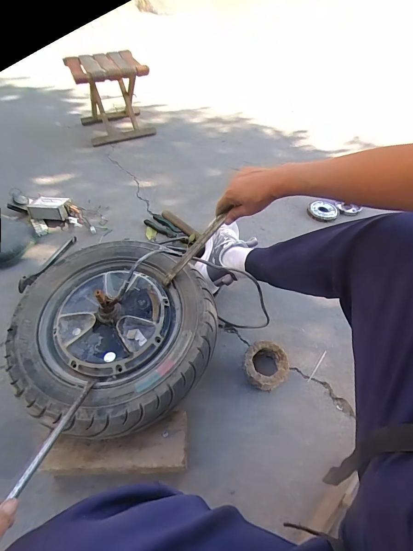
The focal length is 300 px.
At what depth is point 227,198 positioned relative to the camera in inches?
20.36

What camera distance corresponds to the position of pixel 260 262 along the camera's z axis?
0.666 m

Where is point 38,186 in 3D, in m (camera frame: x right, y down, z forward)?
(-0.607, -0.320, 1.077)

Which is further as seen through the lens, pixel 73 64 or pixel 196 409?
pixel 73 64

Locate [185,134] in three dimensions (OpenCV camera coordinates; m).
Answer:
(-0.096, -0.635, 1.341)

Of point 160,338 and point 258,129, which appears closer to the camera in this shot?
point 160,338

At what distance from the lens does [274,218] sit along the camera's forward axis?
1003 mm

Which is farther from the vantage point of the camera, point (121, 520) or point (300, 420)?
point (300, 420)

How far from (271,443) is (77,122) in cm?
145.5

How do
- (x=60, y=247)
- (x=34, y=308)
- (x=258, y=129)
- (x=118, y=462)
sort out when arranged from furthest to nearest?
(x=258, y=129) > (x=60, y=247) > (x=34, y=308) > (x=118, y=462)

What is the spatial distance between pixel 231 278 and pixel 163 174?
61.5 cm

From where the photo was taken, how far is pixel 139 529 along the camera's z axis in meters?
0.179

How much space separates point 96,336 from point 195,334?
0.591 ft

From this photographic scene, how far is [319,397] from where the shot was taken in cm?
65.3

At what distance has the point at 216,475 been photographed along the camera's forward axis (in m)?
0.554

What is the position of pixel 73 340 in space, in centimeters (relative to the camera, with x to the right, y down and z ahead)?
(-23.8, 11.6, 53.2)

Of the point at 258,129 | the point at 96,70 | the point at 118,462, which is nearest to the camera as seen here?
the point at 118,462

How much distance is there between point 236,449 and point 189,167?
100.0 centimetres

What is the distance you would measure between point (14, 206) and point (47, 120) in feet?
2.016

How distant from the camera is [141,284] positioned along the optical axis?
60.3 centimetres

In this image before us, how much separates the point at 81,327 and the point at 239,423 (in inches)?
14.72

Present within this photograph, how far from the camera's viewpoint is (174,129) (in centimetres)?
137.8

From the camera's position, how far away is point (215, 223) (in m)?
0.567
